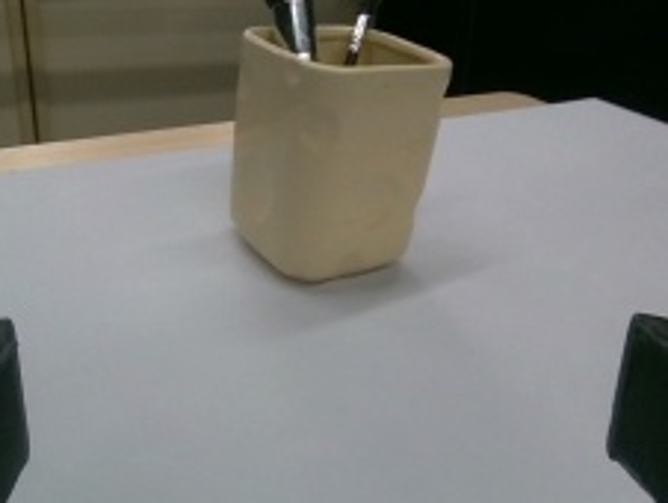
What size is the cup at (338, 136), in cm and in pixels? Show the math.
Physical size ≈ 13.5 cm
Edge pixels: (325, 279), (348, 29)
Apparent size = √((348 − 325)² + (279 − 29)²) = 251 px
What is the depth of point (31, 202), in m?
0.377
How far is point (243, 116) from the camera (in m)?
0.315
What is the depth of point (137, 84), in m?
1.578
